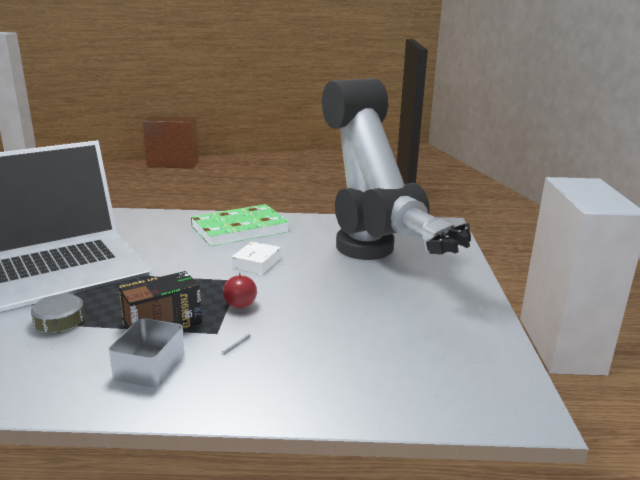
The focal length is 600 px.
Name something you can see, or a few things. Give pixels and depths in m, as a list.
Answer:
- box (162, 300): 1.014 m
- laptop (58, 226): 1.341 m

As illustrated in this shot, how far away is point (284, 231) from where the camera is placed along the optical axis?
57.79 inches

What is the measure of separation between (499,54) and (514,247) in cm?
153.5

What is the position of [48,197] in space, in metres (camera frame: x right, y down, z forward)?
(-0.599, -0.094, 1.326)

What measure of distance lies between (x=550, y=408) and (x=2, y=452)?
4.979 ft

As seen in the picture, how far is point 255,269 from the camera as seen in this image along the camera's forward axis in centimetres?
126.0

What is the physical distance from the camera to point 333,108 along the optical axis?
130.1cm

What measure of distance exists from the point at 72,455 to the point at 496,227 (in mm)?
2448

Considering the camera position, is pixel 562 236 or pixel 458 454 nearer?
pixel 458 454

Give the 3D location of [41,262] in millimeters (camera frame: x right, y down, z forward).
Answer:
(-582, 47, 1255)

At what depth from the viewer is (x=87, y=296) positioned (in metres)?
1.154

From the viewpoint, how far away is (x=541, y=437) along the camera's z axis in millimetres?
826

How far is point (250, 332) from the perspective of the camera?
41.43 inches

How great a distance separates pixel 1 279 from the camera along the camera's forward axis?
46.54 inches

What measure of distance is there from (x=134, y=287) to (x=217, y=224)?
0.431m

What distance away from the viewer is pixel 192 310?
3.455 ft

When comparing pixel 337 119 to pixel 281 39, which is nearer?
pixel 337 119

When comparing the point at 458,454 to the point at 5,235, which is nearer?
the point at 458,454
